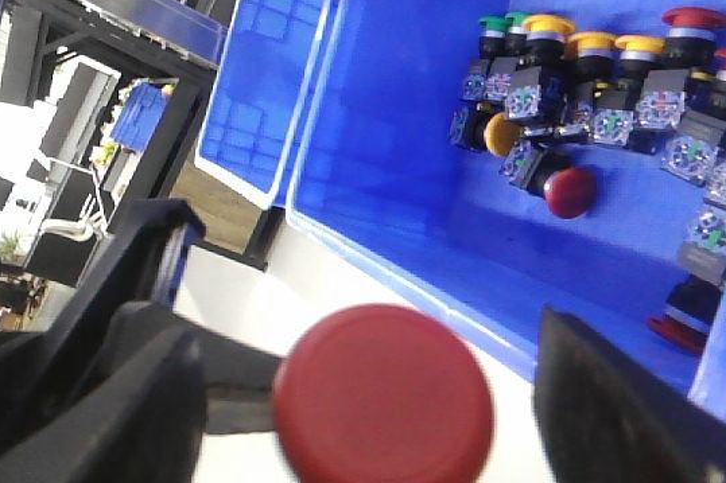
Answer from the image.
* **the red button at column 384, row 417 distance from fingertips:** 10 millimetres
